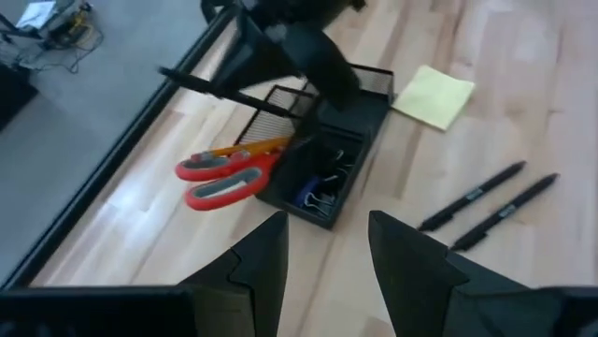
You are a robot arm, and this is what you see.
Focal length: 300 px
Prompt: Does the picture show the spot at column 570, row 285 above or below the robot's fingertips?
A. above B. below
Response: B

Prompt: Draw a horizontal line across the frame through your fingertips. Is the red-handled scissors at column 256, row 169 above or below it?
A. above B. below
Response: A

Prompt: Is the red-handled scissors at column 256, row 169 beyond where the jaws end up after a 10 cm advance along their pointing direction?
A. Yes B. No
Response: A

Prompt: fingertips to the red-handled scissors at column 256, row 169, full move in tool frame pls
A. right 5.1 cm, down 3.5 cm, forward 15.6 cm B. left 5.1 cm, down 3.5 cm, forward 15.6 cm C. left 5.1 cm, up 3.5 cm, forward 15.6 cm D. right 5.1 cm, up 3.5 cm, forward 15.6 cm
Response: B

